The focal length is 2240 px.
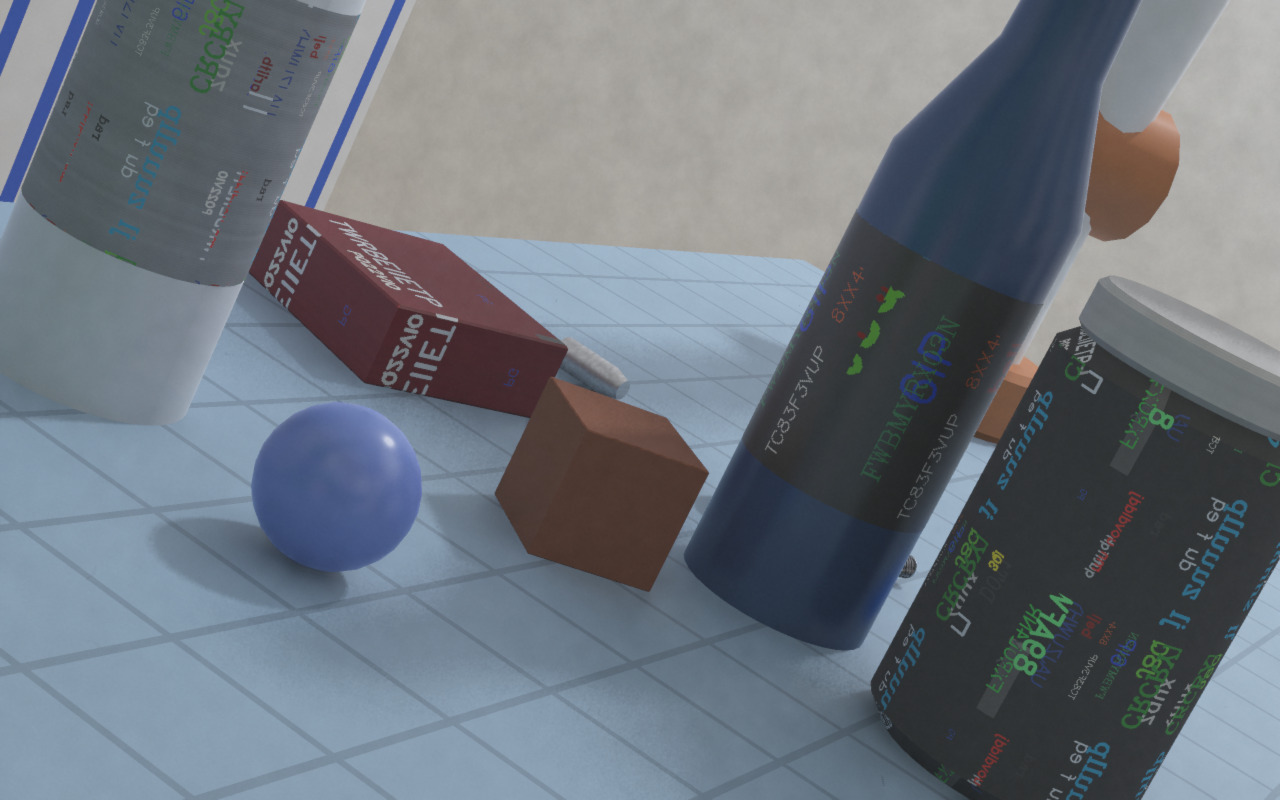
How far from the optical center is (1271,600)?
99.8 centimetres

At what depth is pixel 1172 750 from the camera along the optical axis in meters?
0.71

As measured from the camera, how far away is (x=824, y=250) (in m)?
3.08

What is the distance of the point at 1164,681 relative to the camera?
0.57m

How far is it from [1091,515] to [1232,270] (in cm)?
235.6

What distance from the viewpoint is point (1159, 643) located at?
1.864 ft

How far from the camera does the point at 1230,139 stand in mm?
2824

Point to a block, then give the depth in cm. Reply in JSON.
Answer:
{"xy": [600, 485], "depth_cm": 60.6}

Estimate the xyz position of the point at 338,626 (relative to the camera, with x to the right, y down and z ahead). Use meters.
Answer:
(-0.068, 0.051, 0.505)

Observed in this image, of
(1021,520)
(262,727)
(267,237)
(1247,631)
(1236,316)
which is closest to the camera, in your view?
(262,727)

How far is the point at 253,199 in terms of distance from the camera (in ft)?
1.82

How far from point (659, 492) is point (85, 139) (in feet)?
0.59

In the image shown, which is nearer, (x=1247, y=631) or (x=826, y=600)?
(x=826, y=600)

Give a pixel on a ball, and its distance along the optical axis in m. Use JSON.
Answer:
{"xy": [336, 487], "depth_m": 0.507}

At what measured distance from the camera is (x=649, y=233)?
320.5 centimetres

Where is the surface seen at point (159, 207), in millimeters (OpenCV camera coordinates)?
(-116, -47, 541)

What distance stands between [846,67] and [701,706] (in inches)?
101.24

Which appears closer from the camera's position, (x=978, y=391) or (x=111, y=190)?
(x=111, y=190)

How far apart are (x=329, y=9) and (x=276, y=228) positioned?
198 millimetres
